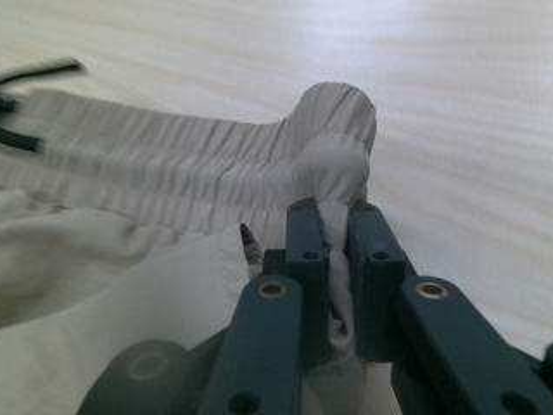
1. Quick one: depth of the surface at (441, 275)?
roughly 127 mm
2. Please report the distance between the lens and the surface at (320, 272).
roughly 76 mm
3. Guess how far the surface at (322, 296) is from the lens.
roughly 77 mm
